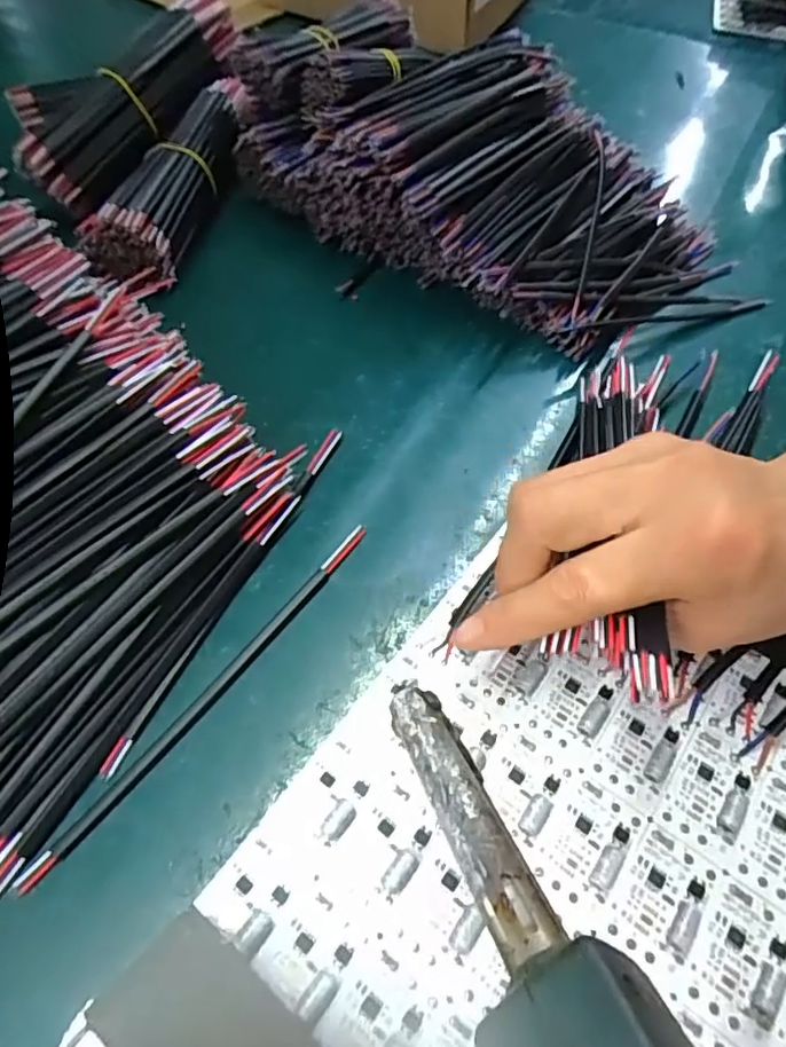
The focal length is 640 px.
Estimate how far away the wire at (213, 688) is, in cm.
24.1
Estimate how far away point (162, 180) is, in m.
0.38
